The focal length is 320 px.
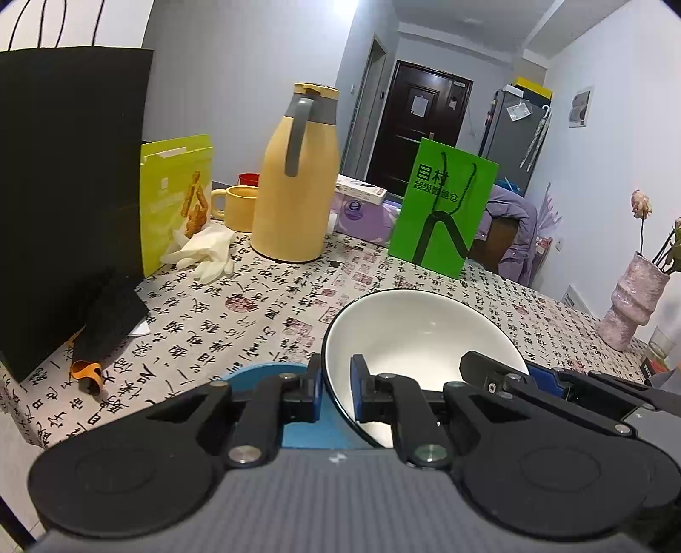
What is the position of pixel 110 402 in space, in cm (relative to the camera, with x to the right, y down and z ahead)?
(-23.3, 12.1, 24.5)

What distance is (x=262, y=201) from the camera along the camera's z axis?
1.791ft

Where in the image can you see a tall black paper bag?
[72,179]

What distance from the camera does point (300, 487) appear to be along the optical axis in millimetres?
50

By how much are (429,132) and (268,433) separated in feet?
17.01

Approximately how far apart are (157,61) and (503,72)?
15.932 ft

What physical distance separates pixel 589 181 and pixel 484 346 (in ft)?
6.92

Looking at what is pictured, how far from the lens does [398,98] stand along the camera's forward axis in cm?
434.7

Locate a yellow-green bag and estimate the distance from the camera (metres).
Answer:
(177,200), 0.465 metres

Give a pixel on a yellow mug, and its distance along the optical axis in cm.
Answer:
(234, 206), 63.8 cm

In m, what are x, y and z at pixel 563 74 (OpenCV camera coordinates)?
(2.194, -2.046, 2.013)

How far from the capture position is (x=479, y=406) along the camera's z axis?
0.09 meters

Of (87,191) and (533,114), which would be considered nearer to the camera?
(87,191)

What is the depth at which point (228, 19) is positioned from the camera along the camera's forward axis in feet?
7.76

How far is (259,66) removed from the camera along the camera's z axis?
2.55 m

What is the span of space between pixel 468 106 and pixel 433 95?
1.885 ft

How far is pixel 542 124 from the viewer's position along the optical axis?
2417 mm

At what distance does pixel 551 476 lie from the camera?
43mm

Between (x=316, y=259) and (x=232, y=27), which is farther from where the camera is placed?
(x=232, y=27)

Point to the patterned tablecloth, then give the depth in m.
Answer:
(238, 306), 0.438 m

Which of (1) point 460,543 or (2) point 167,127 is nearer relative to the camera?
(1) point 460,543

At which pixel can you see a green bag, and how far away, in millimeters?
(445,213), 653 millimeters

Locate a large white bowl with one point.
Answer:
(419, 336)
